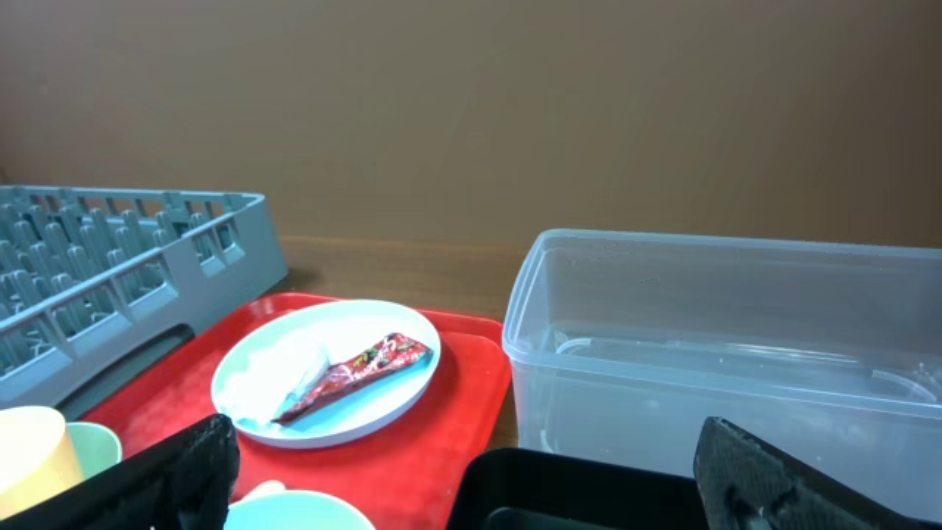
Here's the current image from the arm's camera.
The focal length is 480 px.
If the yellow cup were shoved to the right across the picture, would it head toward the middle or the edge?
the middle
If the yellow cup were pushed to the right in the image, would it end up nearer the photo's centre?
yes
